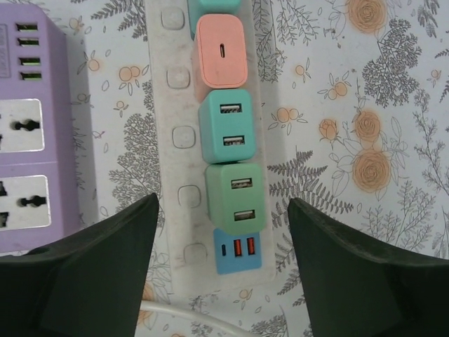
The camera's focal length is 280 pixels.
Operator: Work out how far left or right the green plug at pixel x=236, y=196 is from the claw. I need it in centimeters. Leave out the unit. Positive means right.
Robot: 0.8
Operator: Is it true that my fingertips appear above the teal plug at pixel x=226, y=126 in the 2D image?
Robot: No
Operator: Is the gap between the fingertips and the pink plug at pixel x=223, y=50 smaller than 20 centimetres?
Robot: Yes
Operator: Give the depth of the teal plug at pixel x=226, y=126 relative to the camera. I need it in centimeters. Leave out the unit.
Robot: 15.3
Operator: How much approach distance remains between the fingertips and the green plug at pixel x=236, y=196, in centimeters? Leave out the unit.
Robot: 0.5
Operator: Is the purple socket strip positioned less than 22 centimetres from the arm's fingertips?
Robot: Yes
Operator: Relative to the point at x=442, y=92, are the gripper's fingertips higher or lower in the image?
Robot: Lower
